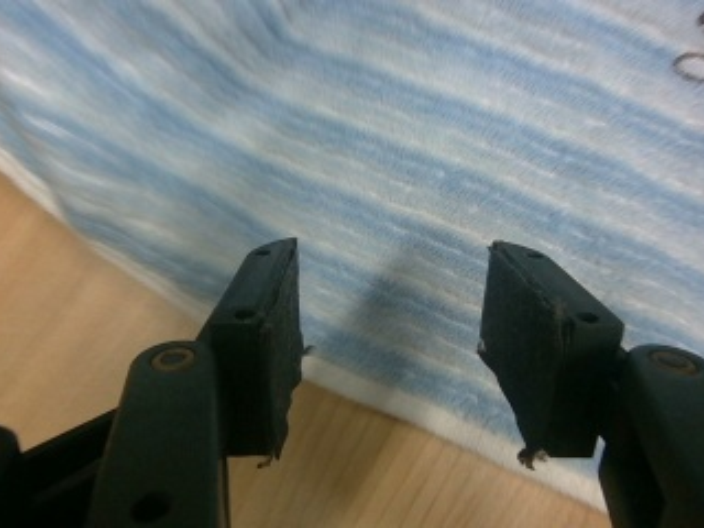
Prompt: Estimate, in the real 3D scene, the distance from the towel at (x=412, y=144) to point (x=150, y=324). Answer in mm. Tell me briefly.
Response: Straight-line distance, the towel at (x=412, y=144) to point (x=150, y=324): 100 mm.

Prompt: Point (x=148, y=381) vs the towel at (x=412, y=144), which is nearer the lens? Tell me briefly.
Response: Checking point (x=148, y=381) against the towel at (x=412, y=144), the one with less depth is point (x=148, y=381).

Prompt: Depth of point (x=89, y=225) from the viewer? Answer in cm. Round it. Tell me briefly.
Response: Point (x=89, y=225) is at a depth of 15 cm.

